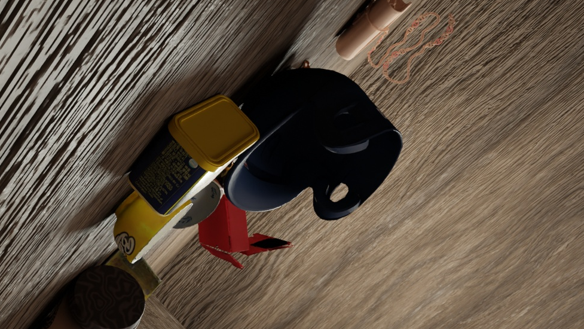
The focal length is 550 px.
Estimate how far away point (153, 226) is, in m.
0.728
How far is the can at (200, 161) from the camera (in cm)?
65.3
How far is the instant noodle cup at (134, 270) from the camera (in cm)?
110.6
